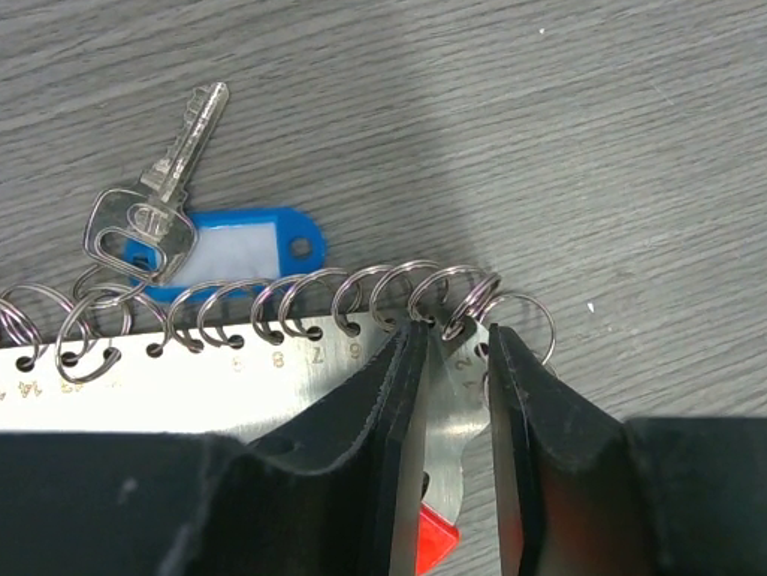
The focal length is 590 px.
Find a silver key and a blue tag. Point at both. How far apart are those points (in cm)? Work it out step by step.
Silver key: at (144, 213), depth ≈ 14.5 cm
Blue tag: at (274, 243), depth ≈ 15.0 cm
Difference across the image ≈ 3.2 cm
Depth difference = 15.0 − 14.5 = 0.5 cm
Distance = √(difference across the image² + depth difference²) = √(3.2² + 0.5²) = 3.2 cm
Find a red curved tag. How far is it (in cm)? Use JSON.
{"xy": [440, 537], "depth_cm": 16.8}
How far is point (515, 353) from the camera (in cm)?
11.8
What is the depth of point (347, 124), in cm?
15.2
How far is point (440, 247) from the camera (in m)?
0.161
